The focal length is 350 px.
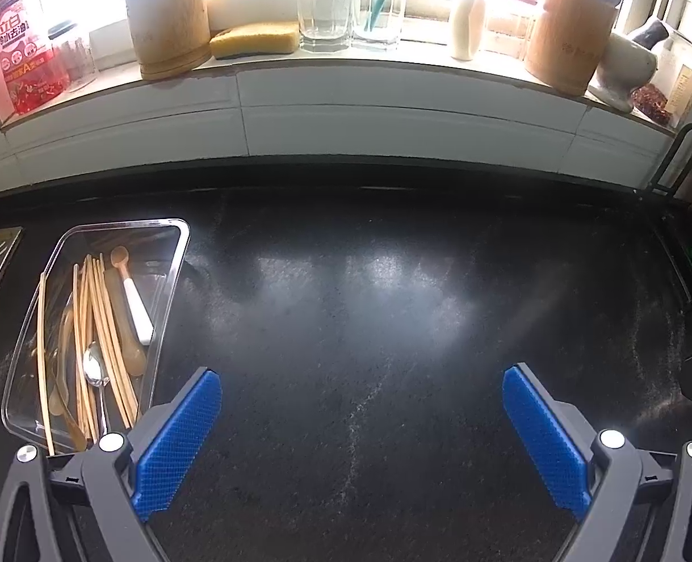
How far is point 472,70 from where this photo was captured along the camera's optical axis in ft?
1.097

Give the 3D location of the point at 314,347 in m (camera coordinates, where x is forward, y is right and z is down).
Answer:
(0.331, -0.031, 0.064)

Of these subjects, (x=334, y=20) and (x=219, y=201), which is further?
(x=219, y=201)

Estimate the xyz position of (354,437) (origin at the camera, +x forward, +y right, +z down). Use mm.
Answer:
(283, 7, 136)

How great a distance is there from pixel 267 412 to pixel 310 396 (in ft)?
0.137

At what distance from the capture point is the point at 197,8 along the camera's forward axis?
0.907 ft

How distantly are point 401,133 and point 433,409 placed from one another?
12.75 inches

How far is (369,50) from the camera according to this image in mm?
340

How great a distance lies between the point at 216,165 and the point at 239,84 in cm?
11.9

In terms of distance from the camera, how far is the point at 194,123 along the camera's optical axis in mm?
386

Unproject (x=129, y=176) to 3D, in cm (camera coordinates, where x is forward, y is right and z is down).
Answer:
(42.8, -32.2, -15.0)

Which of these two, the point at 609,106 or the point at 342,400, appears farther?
the point at 609,106

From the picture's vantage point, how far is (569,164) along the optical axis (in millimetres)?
428

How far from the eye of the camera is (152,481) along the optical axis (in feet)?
0.219

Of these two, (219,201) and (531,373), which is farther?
(219,201)

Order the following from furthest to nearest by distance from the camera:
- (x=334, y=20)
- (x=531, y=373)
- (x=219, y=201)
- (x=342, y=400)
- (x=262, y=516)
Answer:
(x=219, y=201) > (x=334, y=20) > (x=342, y=400) > (x=262, y=516) > (x=531, y=373)

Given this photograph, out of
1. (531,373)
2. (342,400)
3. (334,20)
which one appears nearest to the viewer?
(531,373)

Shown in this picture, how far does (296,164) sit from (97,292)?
0.985 ft

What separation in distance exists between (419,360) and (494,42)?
0.425m

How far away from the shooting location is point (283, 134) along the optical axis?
0.410 metres

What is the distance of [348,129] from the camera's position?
0.406 meters

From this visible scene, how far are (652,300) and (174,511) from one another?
0.641m

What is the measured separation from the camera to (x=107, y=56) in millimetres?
346
